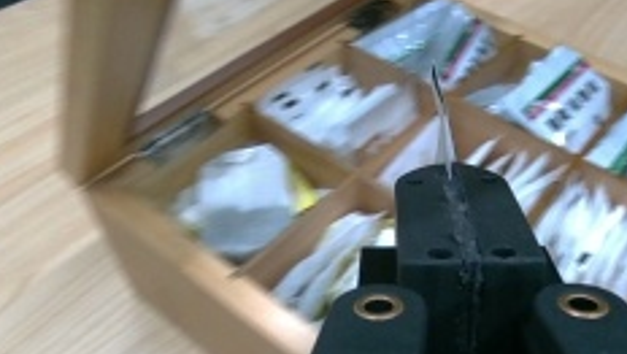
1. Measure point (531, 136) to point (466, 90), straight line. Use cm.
4.9 centimetres
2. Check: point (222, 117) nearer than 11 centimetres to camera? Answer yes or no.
no
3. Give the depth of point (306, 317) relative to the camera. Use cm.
20.7 centimetres
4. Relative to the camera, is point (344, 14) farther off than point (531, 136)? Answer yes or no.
yes
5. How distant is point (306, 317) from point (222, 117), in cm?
11.2 centimetres
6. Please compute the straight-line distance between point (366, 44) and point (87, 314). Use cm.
19.3 centimetres
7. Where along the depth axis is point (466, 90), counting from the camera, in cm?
29.5 centimetres
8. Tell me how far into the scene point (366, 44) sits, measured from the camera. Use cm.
31.8 centimetres
